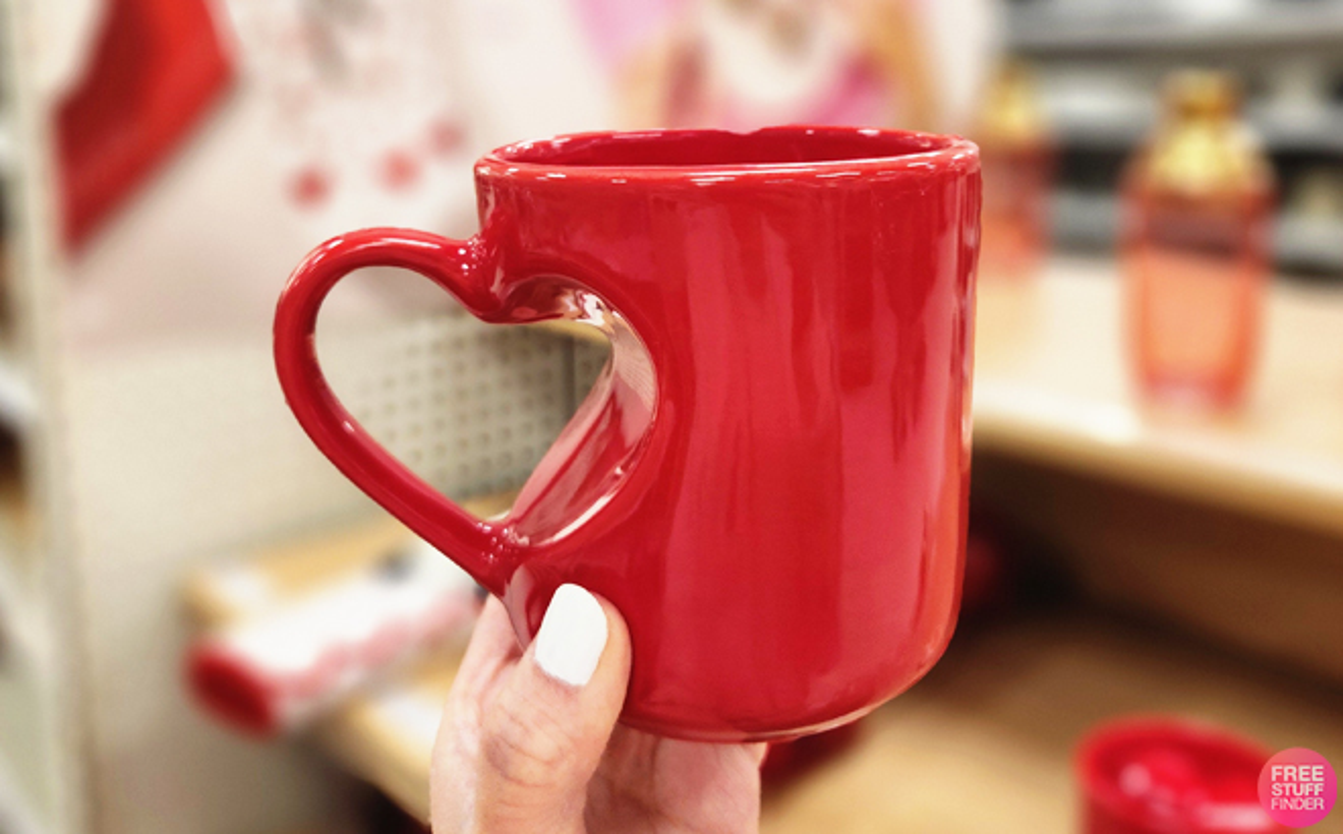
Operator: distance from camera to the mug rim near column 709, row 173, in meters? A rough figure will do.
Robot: The z-distance from the camera to the mug rim near column 709, row 173 is 0.29 meters.
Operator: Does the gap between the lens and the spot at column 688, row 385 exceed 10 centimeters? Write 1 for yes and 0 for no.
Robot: 1
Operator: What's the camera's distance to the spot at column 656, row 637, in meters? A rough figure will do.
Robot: The spot at column 656, row 637 lies at roughly 0.31 meters from the camera.
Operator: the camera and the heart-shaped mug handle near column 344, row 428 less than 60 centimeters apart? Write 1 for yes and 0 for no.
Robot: 1
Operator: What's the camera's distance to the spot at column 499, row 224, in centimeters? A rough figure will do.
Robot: The range from the camera to the spot at column 499, row 224 is 31 centimeters.
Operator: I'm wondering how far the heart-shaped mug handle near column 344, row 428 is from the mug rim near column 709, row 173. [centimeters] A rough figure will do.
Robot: The direct distance between the mug rim near column 709, row 173 and the heart-shaped mug handle near column 344, row 428 works out to 8 centimeters.
